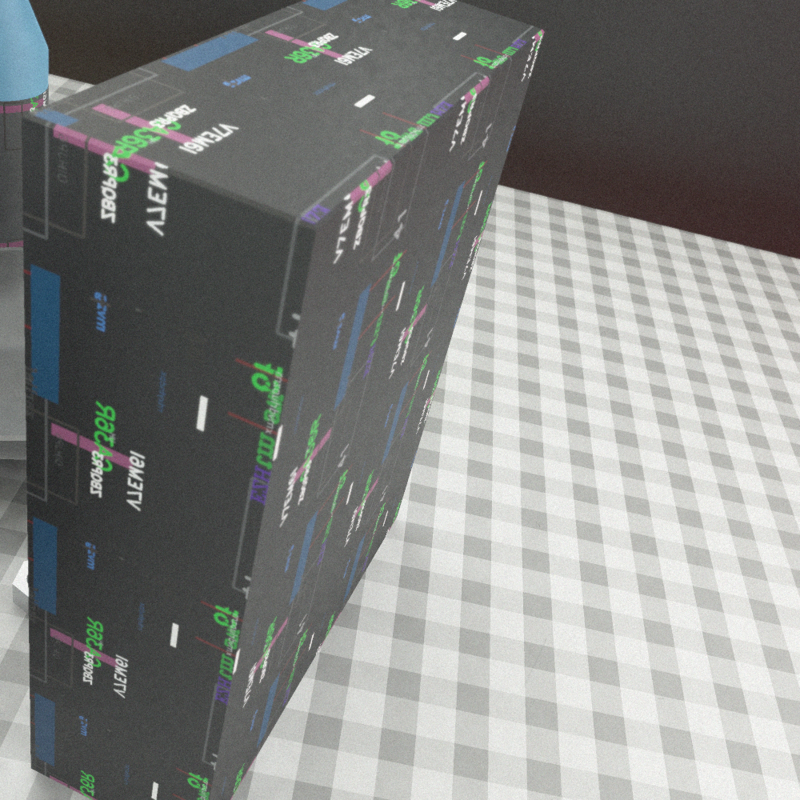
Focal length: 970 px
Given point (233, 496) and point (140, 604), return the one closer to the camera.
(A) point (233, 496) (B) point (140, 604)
A
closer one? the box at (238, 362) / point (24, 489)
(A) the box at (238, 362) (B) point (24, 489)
A
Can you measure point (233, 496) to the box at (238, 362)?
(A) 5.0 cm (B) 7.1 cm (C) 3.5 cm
C
